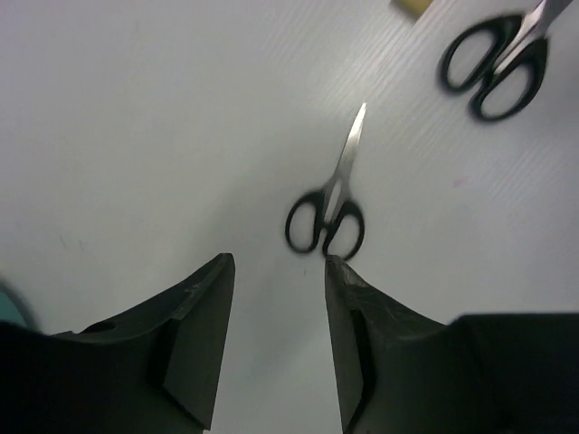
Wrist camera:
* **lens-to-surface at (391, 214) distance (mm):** 263
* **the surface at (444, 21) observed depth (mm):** 228
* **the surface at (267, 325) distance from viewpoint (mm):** 295
